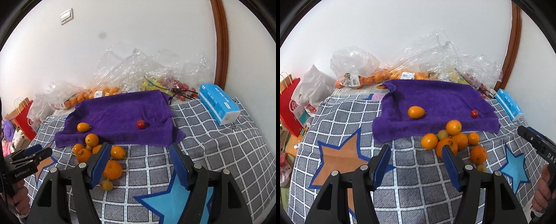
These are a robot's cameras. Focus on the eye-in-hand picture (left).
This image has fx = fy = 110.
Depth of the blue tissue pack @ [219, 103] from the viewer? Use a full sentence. The blue tissue pack @ [219, 103] has a depth from the camera of 24.5 centimeters.
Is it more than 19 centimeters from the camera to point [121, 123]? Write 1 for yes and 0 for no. 1
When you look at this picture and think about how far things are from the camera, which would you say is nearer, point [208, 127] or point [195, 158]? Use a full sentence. Of point [208, 127] and point [195, 158], the shallower in depth is point [195, 158].
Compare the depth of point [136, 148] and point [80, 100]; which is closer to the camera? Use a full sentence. For point [136, 148] versus point [80, 100], closer to the camera is point [136, 148].
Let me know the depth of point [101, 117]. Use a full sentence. In this image, the depth of point [101, 117] is roughly 35.9 centimeters.
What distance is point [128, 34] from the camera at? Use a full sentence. From the viewpoint of this photo, point [128, 34] is 37.6 centimeters away.
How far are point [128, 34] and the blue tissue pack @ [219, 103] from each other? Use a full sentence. The 3D distance between point [128, 34] and the blue tissue pack @ [219, 103] comes to 45.9 centimeters.
